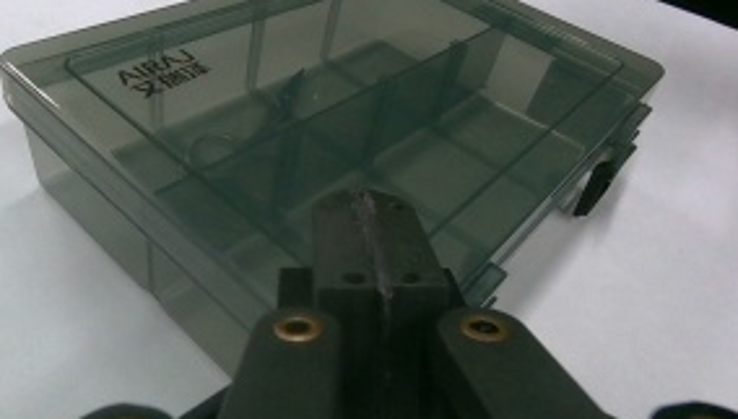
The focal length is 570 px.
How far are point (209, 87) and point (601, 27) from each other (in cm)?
28.8

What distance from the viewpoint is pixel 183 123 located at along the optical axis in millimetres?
212

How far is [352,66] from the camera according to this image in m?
0.274

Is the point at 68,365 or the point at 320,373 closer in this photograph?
the point at 320,373

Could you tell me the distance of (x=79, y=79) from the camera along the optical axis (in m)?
0.161

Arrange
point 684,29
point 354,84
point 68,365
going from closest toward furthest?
point 68,365 → point 354,84 → point 684,29

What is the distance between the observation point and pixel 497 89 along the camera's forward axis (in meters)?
0.275

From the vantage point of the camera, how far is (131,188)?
126 mm

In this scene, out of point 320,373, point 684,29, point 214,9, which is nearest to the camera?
point 320,373

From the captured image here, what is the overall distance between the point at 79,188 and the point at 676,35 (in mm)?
407

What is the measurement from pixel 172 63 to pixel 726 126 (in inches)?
11.41

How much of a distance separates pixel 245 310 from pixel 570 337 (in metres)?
0.122

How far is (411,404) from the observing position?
0.254ft

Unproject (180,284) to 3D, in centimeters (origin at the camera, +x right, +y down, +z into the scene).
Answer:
(-4.7, 1.9, 13.7)

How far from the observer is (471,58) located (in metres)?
0.245

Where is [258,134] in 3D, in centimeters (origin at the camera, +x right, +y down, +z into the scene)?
(-4.4, -2.9, 21.6)

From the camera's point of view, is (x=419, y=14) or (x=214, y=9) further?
(x=419, y=14)

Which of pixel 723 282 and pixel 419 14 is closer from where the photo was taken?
pixel 723 282

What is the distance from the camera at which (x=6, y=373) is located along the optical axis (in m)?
0.128

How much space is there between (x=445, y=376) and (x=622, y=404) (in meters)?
0.126

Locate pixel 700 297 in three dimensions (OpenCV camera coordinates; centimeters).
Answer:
(11.6, 3.1, 21.4)

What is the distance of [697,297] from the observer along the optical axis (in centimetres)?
21.4

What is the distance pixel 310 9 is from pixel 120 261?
0.141 meters
